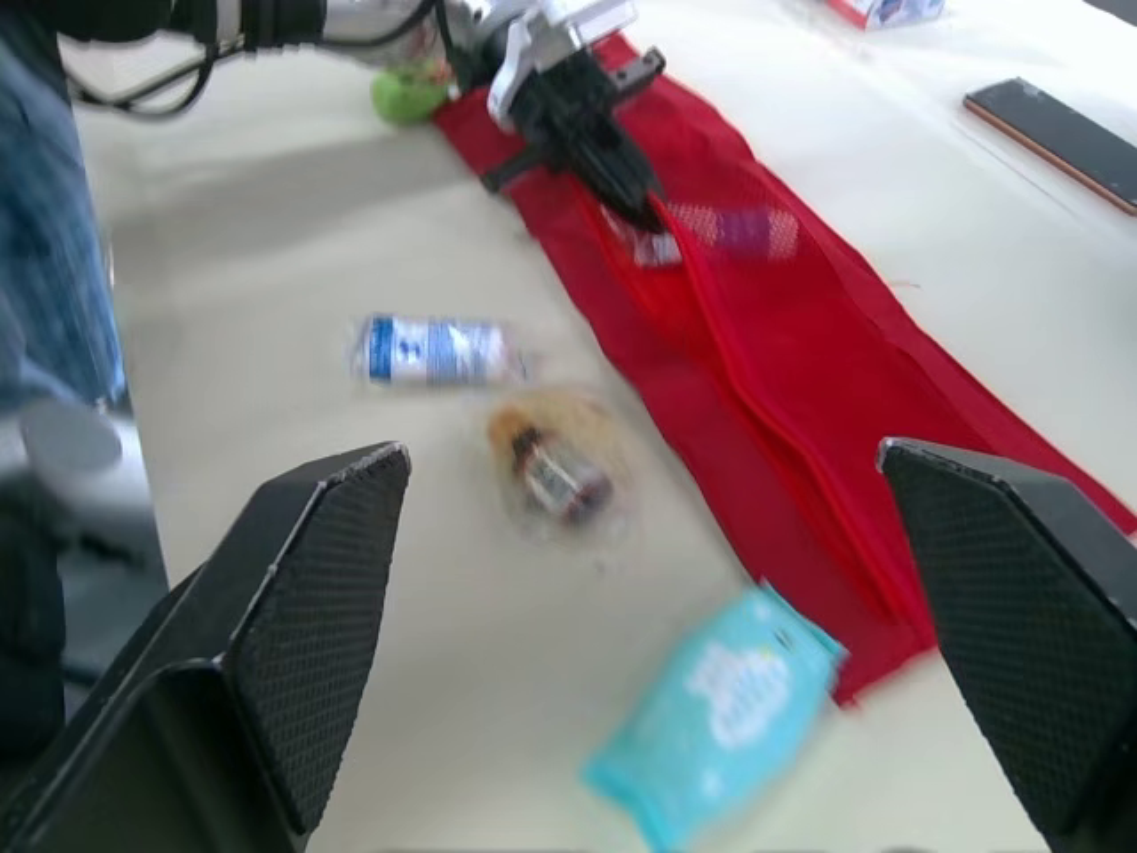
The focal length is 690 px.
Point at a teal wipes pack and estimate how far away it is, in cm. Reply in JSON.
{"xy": [723, 720], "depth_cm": 23.3}
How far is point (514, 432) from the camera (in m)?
0.309
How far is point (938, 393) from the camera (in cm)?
34.3
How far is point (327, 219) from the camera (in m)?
0.399
